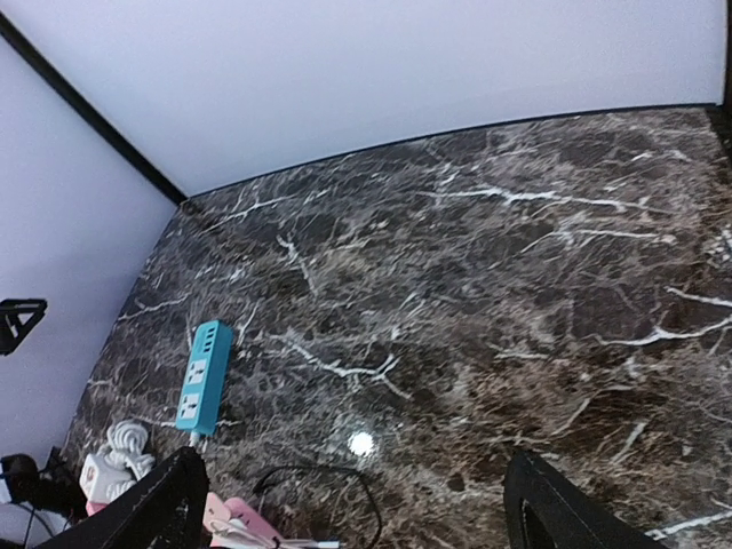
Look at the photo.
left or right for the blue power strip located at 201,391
left

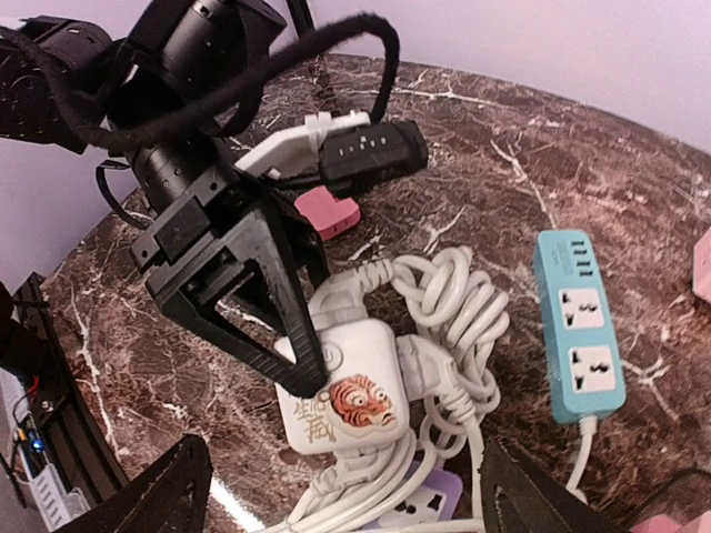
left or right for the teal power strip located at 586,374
right

